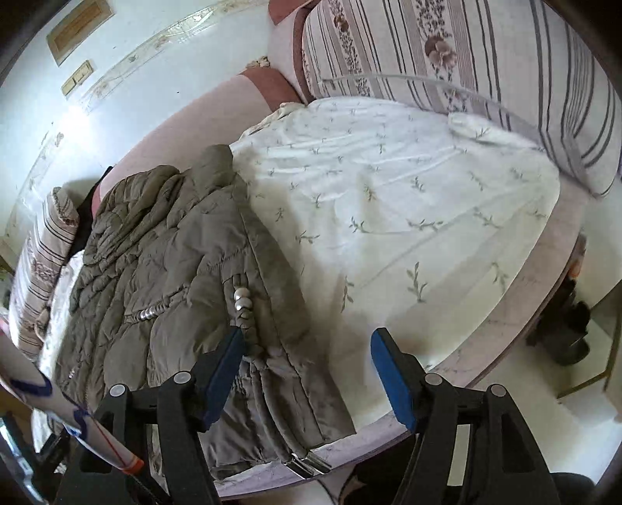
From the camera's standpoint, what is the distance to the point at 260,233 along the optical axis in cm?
19.5

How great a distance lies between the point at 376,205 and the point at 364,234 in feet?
0.122

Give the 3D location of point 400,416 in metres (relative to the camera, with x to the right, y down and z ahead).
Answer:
(0.034, 0.054, 0.069)

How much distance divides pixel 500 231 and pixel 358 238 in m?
0.109

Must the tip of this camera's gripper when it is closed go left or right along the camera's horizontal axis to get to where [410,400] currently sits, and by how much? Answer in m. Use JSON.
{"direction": "right", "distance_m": 0.033}

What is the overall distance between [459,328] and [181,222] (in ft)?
1.099

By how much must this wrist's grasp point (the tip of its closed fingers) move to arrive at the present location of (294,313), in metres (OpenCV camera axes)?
(-0.009, -0.009, 0.013)

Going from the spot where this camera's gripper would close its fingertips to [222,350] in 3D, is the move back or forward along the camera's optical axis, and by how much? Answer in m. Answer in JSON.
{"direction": "back", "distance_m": 0.036}

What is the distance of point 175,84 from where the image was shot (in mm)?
619

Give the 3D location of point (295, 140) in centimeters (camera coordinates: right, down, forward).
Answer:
(-2.3, -24.1, 40.5)

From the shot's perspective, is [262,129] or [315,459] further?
[262,129]

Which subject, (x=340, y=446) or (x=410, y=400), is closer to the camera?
(x=410, y=400)

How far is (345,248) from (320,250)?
0.021 metres

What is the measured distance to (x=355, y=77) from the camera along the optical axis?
39.7 centimetres

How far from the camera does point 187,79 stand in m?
0.627

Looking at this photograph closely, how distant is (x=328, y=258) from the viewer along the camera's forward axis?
0.178 m

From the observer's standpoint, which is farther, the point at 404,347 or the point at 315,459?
the point at 404,347

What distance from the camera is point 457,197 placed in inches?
6.31

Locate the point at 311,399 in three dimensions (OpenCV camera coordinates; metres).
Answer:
(0.002, 0.065, 0.105)

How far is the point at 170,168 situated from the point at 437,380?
524 millimetres

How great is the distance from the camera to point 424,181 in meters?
0.191

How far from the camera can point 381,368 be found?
0.316 ft

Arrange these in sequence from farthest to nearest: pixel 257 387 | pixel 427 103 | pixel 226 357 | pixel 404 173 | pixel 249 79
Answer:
pixel 249 79 > pixel 427 103 > pixel 404 173 > pixel 257 387 > pixel 226 357

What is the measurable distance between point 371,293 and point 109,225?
0.460 m

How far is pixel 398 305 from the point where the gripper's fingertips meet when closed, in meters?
0.054

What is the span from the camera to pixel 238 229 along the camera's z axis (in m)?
0.201

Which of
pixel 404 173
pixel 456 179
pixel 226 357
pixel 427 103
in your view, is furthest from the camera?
pixel 427 103
